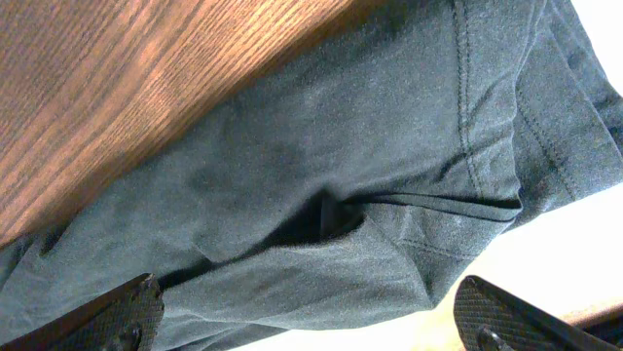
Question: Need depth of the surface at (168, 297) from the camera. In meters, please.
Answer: about 0.200 m

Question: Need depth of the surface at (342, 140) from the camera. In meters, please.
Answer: about 0.150 m

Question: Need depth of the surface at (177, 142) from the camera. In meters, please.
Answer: about 0.174 m

